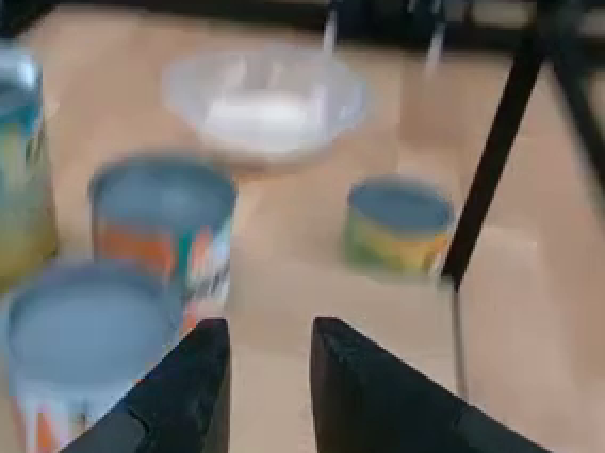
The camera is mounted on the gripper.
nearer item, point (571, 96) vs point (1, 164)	point (571, 96)
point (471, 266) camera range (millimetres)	441
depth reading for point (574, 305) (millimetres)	424
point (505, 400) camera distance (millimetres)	356
